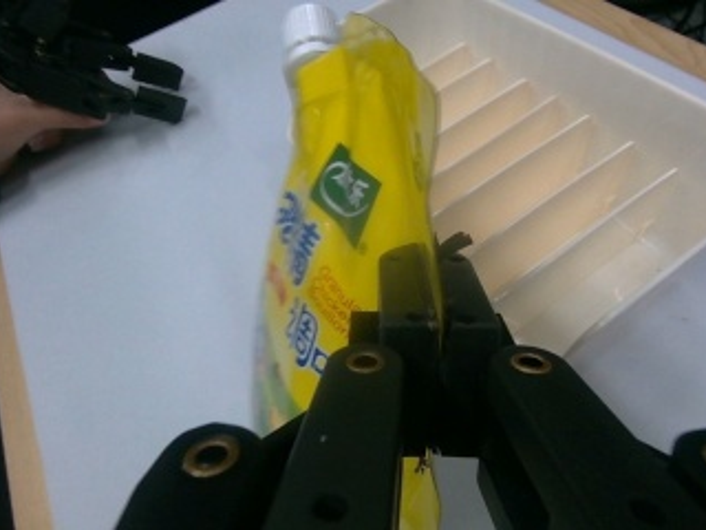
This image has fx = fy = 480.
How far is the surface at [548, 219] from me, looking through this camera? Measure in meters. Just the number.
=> 0.245
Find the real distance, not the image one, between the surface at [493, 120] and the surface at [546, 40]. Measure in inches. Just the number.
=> 2.0
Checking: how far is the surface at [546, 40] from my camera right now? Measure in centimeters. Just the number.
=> 26.1
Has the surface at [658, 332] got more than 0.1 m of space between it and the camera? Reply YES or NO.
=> YES
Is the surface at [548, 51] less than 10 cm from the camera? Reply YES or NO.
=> NO
